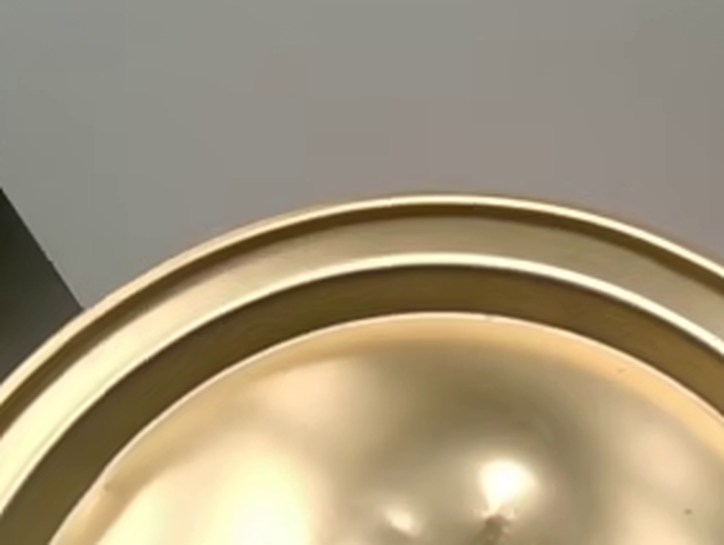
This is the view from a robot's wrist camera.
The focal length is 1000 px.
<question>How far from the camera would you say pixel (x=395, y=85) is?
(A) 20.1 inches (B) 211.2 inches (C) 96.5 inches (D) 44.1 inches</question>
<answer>A</answer>
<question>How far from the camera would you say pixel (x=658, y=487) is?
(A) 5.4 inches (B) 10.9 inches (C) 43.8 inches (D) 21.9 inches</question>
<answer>A</answer>
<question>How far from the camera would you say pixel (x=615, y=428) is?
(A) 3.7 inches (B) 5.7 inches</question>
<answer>B</answer>
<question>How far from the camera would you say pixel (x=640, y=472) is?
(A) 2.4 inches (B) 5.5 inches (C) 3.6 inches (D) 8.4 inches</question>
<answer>B</answer>
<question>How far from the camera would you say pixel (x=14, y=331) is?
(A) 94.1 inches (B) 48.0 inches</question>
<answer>A</answer>
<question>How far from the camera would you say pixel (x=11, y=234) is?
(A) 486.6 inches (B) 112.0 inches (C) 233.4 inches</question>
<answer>B</answer>
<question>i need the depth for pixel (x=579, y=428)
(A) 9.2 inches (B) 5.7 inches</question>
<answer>B</answer>
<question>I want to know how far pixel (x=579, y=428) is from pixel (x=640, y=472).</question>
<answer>0.4 inches</answer>
